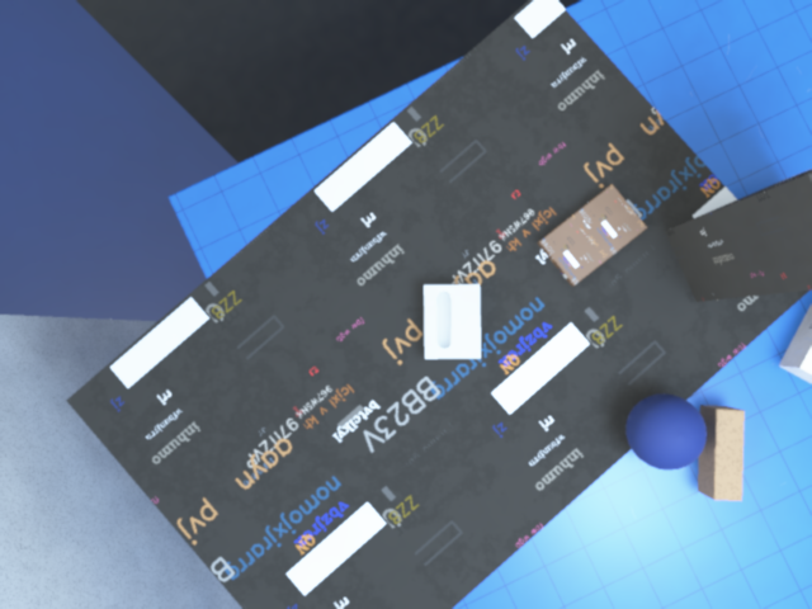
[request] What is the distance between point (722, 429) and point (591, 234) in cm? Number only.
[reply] 23.1
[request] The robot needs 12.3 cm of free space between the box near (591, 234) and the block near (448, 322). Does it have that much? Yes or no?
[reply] no
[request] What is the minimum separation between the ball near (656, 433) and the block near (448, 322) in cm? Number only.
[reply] 15.6
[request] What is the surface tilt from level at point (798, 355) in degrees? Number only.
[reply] 89
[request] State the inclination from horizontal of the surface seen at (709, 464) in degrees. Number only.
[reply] 88
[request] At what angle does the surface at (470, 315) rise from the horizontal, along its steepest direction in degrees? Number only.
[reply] 0
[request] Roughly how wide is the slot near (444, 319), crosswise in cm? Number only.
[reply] 1.4
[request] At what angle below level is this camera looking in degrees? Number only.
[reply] 88
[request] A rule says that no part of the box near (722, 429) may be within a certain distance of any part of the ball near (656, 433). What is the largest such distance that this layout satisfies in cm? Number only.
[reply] 1.2
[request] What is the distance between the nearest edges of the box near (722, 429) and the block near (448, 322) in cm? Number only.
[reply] 23.4
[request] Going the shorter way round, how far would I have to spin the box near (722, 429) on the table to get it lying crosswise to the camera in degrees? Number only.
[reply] 87
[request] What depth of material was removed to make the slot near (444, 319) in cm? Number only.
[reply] 0.7
